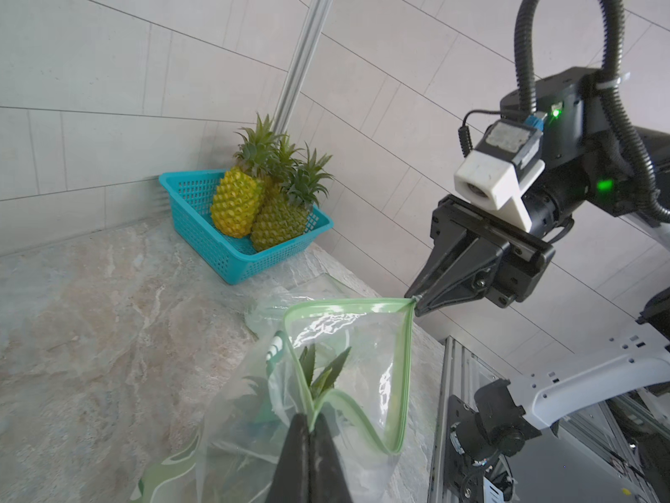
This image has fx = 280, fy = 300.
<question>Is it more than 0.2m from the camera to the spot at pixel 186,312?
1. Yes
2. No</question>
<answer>1</answer>
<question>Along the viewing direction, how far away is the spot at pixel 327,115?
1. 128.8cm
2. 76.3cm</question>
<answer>2</answer>
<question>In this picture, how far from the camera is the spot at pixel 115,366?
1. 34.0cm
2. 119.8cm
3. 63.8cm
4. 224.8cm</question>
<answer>1</answer>
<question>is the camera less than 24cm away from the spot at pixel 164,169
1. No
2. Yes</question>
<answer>1</answer>
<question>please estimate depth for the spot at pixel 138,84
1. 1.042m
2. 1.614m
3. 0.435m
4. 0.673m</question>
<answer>3</answer>
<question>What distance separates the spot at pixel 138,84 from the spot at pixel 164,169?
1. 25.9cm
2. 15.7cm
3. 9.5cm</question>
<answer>2</answer>
